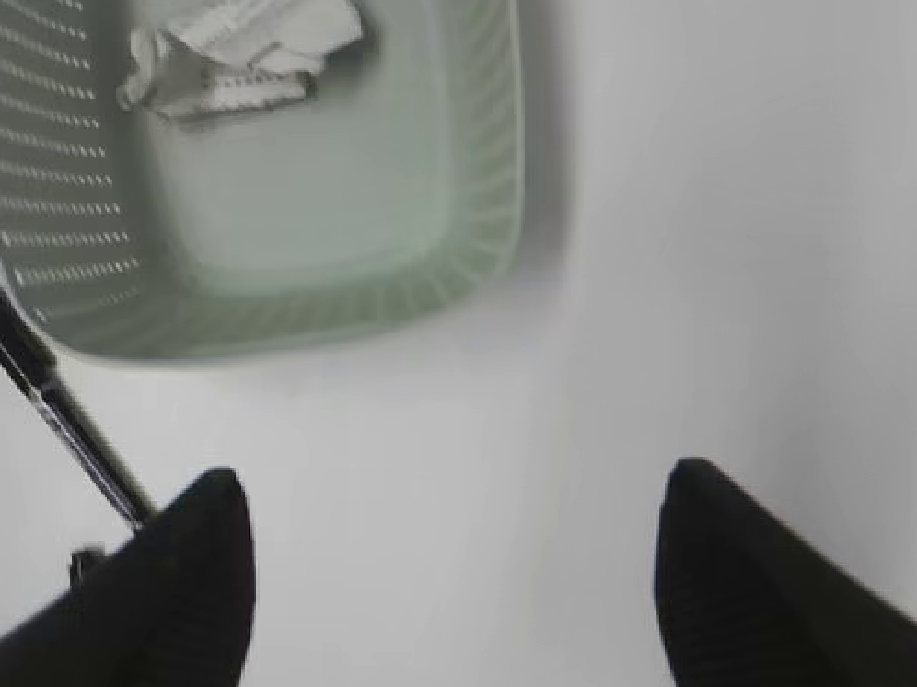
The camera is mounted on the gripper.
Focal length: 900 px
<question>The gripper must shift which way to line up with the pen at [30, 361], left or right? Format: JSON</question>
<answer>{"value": "left"}</answer>
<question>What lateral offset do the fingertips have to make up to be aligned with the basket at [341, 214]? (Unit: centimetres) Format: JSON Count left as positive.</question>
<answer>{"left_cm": 4}</answer>
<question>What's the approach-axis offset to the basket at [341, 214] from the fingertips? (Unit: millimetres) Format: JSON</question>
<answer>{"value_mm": 228}</answer>
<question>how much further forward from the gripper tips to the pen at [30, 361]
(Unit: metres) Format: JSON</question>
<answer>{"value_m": 0.20}</answer>
